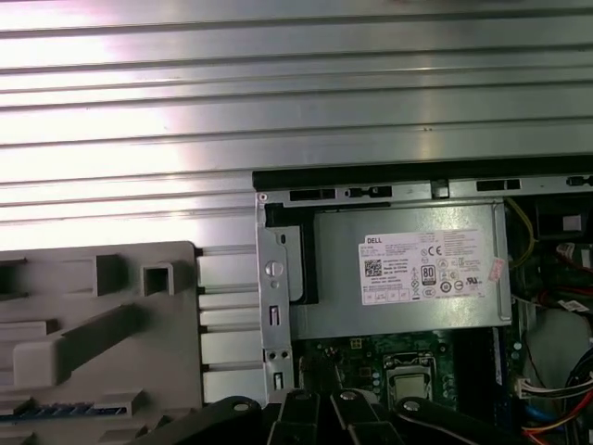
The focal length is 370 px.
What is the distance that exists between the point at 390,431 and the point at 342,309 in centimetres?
13.6

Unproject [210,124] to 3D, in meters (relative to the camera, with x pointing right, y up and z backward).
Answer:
(-0.088, 0.108, -0.384)

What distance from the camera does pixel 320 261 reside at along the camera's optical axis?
0.735 ft

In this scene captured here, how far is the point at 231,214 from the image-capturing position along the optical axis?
1.251 feet

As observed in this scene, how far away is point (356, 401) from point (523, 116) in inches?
15.81

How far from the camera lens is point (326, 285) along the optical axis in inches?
8.82

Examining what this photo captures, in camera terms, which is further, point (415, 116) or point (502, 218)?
point (415, 116)

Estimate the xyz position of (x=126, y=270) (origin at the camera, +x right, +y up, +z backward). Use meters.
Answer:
(-0.171, -0.043, -0.371)

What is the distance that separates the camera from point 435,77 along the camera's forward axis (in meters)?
0.390

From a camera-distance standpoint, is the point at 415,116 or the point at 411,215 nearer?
the point at 411,215

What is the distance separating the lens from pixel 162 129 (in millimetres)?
383

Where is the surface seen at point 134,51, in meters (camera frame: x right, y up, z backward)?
(-0.169, 0.186, -0.384)

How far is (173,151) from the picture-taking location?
1.254ft

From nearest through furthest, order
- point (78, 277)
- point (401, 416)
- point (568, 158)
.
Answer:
point (401, 416)
point (568, 158)
point (78, 277)

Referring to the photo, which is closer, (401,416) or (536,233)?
(401,416)

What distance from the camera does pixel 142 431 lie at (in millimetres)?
361

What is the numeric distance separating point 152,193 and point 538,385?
44.6 cm

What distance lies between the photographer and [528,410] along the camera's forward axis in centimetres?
34.2

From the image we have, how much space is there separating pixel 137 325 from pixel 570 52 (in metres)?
0.541

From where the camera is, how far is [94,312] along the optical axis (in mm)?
368

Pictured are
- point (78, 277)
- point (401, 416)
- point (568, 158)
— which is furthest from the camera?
point (78, 277)

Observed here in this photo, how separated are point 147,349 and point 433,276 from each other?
290 mm

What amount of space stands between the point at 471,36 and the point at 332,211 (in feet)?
1.005
